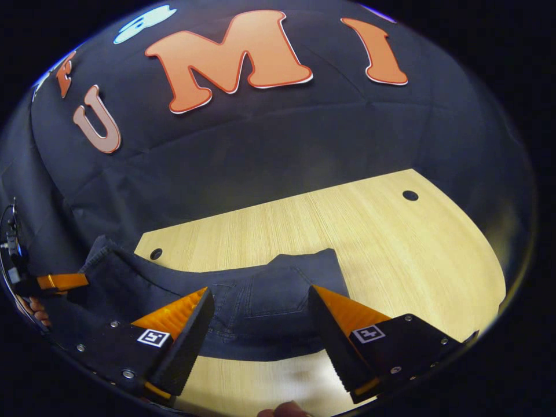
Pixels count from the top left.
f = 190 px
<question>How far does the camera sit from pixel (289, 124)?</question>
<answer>42.1 cm</answer>
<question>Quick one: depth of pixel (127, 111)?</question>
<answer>31.5 cm</answer>
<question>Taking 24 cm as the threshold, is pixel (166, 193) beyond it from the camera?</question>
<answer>yes</answer>
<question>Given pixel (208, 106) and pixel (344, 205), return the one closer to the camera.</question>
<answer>pixel (208, 106)</answer>
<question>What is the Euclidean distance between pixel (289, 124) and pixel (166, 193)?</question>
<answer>44.6 cm</answer>
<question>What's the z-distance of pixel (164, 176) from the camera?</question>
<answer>48.6 cm</answer>
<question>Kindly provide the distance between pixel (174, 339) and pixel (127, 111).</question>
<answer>58.7 cm</answer>
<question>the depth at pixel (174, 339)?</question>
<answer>6.3 cm</answer>
